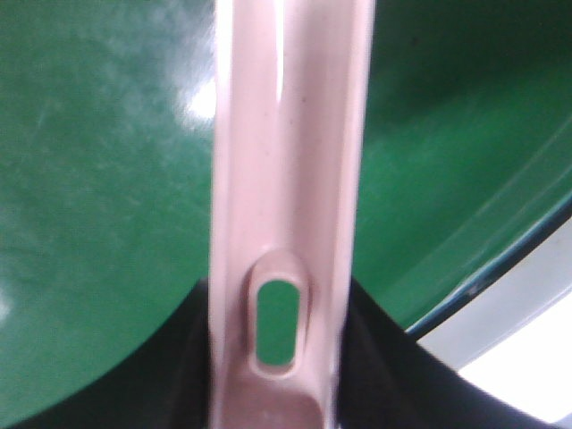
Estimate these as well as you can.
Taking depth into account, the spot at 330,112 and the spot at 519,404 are 0.192 metres apart.
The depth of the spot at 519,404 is 0.212 metres.
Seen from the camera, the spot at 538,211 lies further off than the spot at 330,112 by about 0.091 metres.
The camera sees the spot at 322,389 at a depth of 0.091 metres.
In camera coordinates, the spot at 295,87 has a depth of 0.107 metres.
